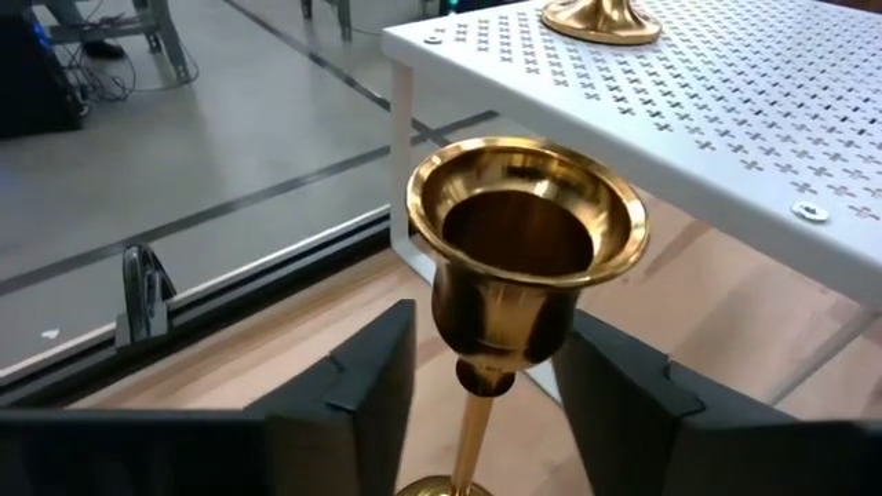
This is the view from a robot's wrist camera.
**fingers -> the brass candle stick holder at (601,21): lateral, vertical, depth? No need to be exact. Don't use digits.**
Right: seventy-nine millimetres; up: ninety-three millimetres; forward: one hundred eighty-seven millimetres.

